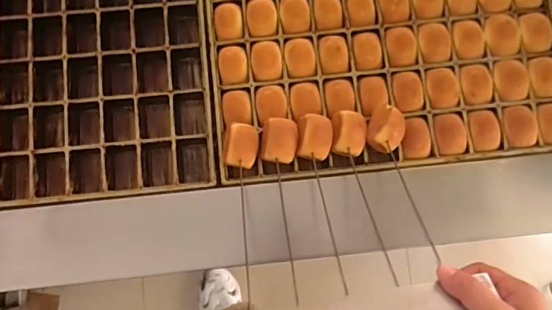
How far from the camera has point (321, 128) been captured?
0.573 metres

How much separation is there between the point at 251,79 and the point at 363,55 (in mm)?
161

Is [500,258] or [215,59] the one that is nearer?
[215,59]

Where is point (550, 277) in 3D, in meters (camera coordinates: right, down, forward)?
(0.837, 0.374, 1.356)

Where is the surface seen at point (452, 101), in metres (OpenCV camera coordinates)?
(0.243, -0.073, 0.612)

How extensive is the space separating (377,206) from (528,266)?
0.966 m

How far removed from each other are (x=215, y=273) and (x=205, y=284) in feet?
0.138

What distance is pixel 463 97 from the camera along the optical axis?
0.621 m

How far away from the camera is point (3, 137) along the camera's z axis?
2.067ft

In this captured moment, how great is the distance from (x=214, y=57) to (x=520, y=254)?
118.5 cm

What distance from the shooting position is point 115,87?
659 millimetres

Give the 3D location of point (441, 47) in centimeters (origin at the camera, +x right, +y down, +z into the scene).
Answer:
(23.1, -15.1, 62.1)

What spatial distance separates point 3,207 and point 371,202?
0.504m

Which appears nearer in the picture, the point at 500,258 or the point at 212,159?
the point at 212,159

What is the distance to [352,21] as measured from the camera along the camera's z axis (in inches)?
25.05

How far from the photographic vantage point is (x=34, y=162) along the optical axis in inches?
23.96

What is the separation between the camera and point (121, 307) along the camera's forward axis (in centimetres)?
132.6

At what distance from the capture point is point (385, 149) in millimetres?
576

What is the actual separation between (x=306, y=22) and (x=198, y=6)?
15.7cm

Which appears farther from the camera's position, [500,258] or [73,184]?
[500,258]

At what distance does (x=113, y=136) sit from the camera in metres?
0.643
